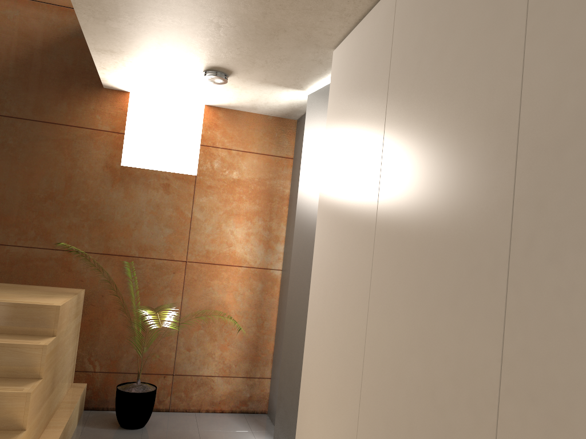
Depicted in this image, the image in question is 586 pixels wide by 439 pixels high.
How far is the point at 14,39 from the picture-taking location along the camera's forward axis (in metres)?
3.89

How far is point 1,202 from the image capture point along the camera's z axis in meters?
3.83

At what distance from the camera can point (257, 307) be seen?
4285mm

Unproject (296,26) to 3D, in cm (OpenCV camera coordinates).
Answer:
(2, -99, 260)

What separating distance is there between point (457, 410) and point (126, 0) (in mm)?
2331

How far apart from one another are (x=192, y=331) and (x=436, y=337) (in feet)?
9.81

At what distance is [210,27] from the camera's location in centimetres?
272

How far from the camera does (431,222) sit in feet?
5.20

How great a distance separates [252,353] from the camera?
14.0ft

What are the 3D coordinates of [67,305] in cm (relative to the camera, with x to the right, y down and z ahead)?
(-143, 55, 322)

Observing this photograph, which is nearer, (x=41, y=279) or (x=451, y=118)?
(x=451, y=118)

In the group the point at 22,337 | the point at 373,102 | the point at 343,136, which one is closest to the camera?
the point at 373,102

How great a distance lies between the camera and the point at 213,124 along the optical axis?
4.25m

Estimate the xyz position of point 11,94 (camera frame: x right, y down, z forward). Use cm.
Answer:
(-214, -96, 387)

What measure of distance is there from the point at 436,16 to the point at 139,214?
2.99 metres

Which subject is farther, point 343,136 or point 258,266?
point 258,266

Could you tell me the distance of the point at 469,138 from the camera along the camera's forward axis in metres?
1.43

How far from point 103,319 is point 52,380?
97 centimetres

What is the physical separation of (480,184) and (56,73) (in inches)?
144

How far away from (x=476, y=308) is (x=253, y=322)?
3.13 metres

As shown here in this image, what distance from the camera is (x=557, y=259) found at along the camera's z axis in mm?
1066

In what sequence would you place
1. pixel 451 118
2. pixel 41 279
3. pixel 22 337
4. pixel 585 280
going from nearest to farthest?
pixel 585 280
pixel 451 118
pixel 22 337
pixel 41 279

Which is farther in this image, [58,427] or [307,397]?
[58,427]
